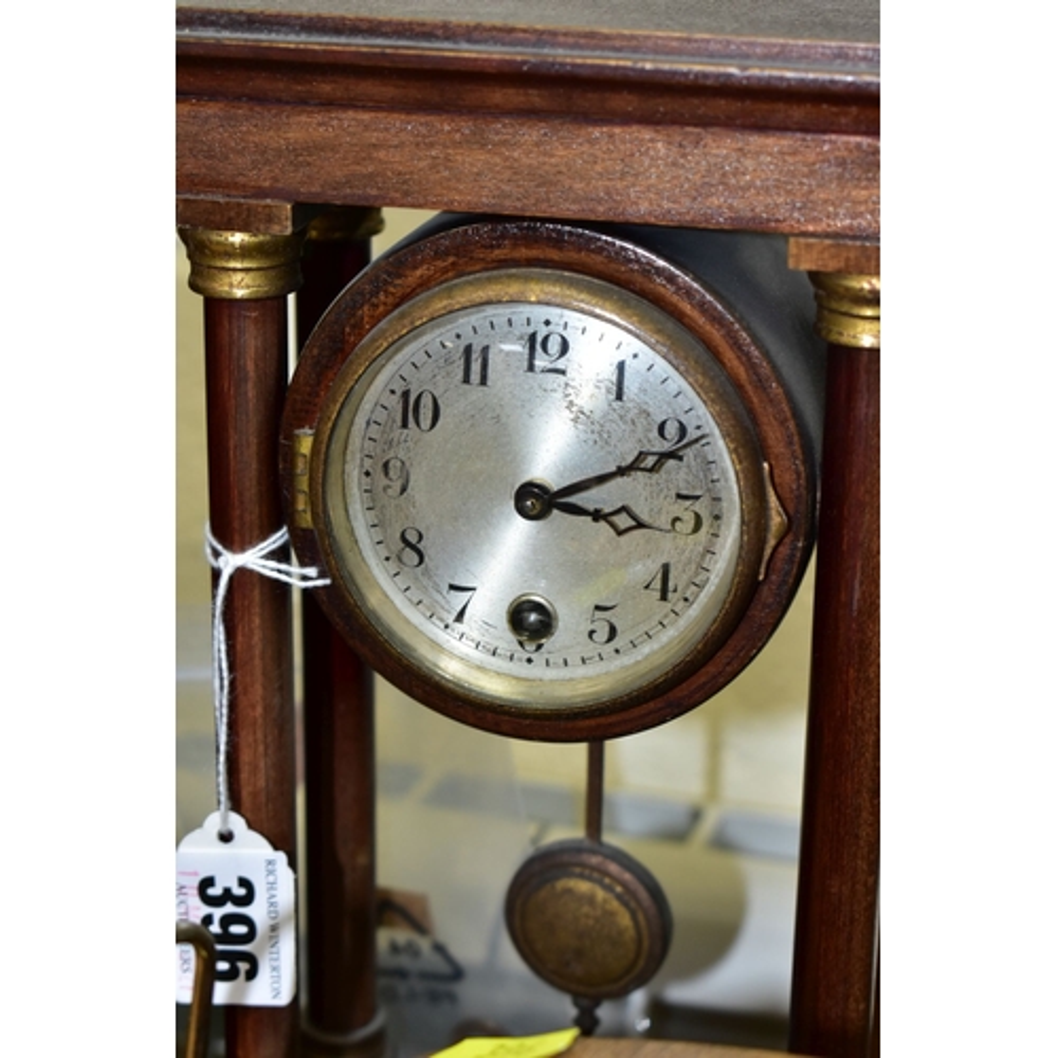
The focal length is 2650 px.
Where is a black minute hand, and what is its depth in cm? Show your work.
Position in the image: (623, 470)
Opposite edges: (551, 498), (701, 439)
Apparent size = sqrt((701 - 551)^2 + (498 - 439)^2) = 161 px
Real size ≈ 3.8 cm
Depth = focal length * real size / apparent size = 2650 * 3.8 / 161 = 62.5 cm
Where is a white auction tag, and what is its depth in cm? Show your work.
Position in the image: (238, 915)
Opposite edges: (216, 813), (257, 1006)
Apparent size = sqrt((257 - 216)^2 + (1006 - 813)^2) = 197 px
Real size ≈ 5.0 cm
Depth = focal length * real size / apparent size = 2650 * 5.0 / 197 = 67.3 cm
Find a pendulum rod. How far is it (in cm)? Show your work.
Position in the image: (595, 792)
Opposite edges: (593, 841), (597, 741)
Apparent size = sqrt((597 - 593)^2 + (841 - 741)^2) = 100 px
Real size ≈ 2.9 cm
Depth = focal length * real size / apparent size = 2650 * 2.9 / 100 = 76.8 cm
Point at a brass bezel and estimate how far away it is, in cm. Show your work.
Position in the image: (432, 657)
Opposite edges: (487, 707), (585, 276)
Apparent size = sqrt((585 - 487)^2 + (707 - 276)^2) = 442 px
Real size ≈ 10.5 cm
Depth = focal length * real size / apparent size = 2650 * 10.5 / 442 = 63.0 cm
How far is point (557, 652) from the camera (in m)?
0.643
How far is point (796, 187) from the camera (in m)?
0.581
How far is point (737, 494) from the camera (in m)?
0.615
